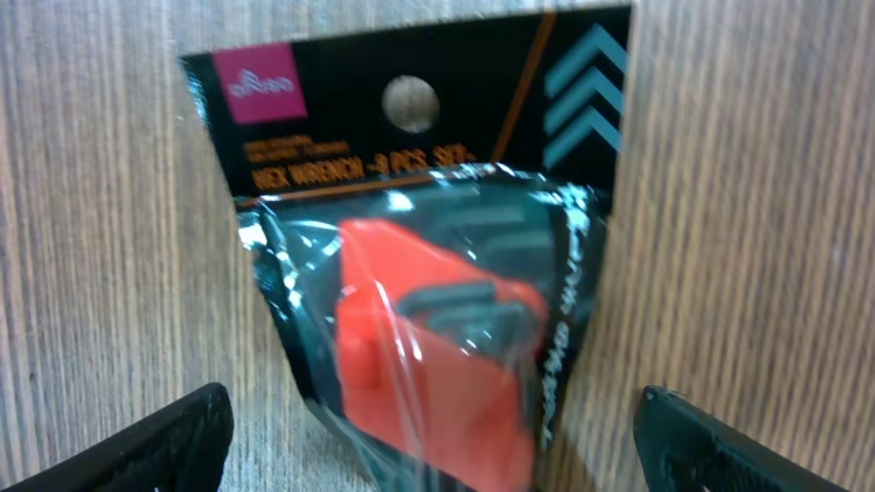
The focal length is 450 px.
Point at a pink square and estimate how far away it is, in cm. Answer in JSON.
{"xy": [256, 70], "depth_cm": 8.2}
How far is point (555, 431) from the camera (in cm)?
10.2
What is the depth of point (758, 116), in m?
0.087
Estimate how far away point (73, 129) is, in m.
0.108
